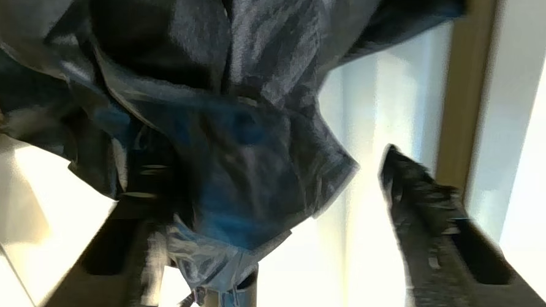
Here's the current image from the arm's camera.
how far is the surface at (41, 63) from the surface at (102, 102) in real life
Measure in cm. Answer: Approximately 2.0 cm.
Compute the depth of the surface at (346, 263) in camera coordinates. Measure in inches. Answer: Approximately 11.7 in.
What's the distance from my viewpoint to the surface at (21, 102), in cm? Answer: Approximately 14.2 cm.
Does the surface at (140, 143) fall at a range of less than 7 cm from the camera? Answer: No.
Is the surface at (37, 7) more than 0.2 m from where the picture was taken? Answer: No.
